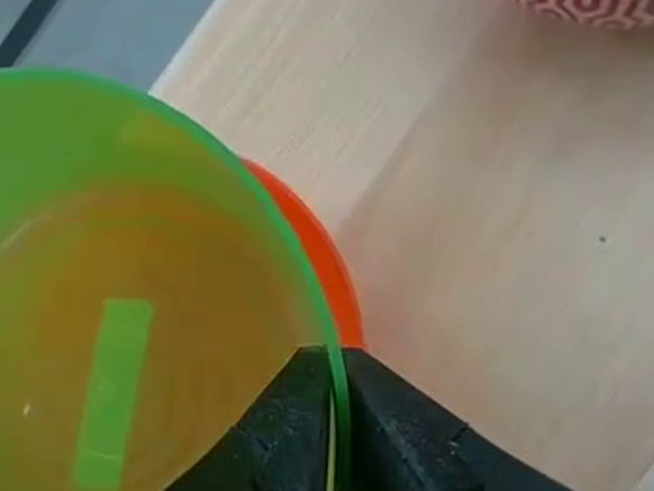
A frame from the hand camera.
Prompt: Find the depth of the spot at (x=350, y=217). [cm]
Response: 20.2 centimetres.

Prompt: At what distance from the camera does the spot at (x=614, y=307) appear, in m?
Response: 0.180 metres.

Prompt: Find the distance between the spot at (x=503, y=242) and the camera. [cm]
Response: 19.0 centimetres.

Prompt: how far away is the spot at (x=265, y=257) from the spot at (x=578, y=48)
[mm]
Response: 124 millimetres.

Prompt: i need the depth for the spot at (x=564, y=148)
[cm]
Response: 19.1 centimetres.

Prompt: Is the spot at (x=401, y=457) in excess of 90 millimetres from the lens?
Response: No.

